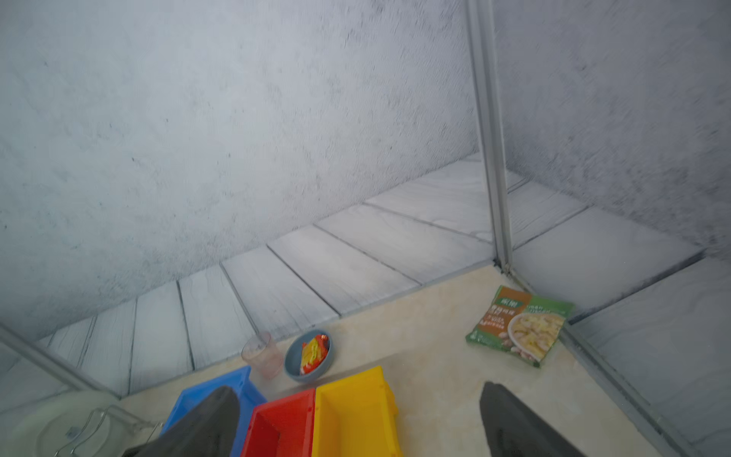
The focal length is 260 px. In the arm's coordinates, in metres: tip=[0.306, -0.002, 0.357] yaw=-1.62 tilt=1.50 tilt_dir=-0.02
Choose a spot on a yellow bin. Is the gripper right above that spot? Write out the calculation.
Yellow bin: at (355, 416)
Going straight down, the gripper lands: below the image
Gap right in the image: about -0.148 m
Gap up in the image: about 0.182 m
Image right, in the arm's axes = (cos(yaw), sin(yaw)) = (cos(-1.62), sin(-1.62)) = (-0.049, -0.999)
Image up, in the arm's axes = (-sin(yaw), cos(yaw)) = (0.999, -0.049)
Move = gap right * image right + gap up * image up = -0.148 * (-0.049, -0.999) + 0.182 * (0.999, -0.049) = (0.189, 0.139) m
New position = tip + move = (0.306, -0.002) + (0.189, 0.139) = (0.495, 0.137) m
Distance to move = sqrt(0.189^2 + 0.139^2) = 0.235 m
Lined up (within 0.02 m)? 0.235 >= 0.02, so no
